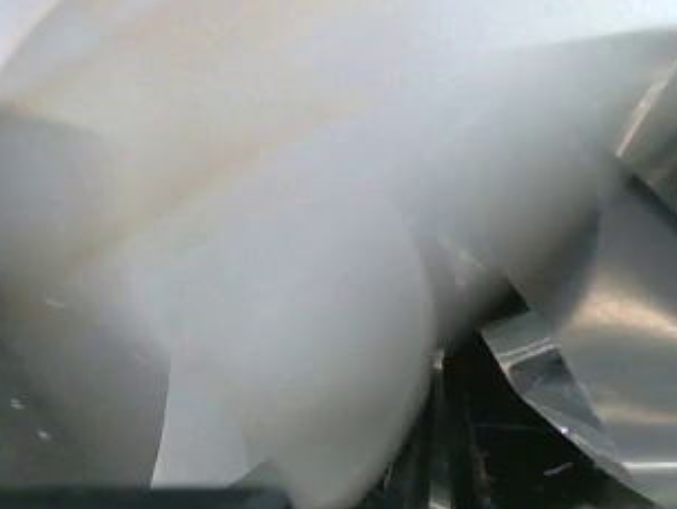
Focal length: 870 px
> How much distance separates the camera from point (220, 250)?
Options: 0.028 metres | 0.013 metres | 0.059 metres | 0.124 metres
0.124 metres
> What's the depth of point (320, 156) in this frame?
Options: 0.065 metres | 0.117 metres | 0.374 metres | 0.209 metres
0.117 metres
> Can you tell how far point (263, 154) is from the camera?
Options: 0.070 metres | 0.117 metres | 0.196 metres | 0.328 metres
0.117 metres
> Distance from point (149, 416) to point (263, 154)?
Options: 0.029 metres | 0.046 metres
0.046 metres
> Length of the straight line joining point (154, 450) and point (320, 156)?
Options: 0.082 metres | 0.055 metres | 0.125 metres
0.055 metres
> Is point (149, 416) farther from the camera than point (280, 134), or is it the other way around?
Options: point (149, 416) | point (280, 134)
point (149, 416)
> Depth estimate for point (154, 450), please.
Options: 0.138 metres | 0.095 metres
0.138 metres
